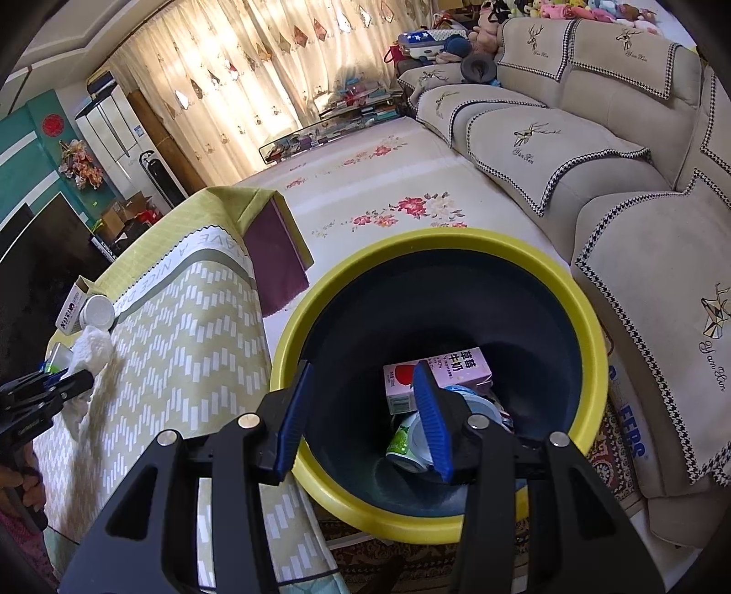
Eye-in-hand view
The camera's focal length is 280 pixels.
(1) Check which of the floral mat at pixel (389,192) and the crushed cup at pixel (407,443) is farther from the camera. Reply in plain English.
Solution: the floral mat
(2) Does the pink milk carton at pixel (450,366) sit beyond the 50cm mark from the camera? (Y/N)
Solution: N
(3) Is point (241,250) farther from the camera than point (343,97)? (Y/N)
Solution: N
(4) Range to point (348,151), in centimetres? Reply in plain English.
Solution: 170.5cm or so.
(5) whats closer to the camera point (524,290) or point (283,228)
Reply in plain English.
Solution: That would be point (524,290).
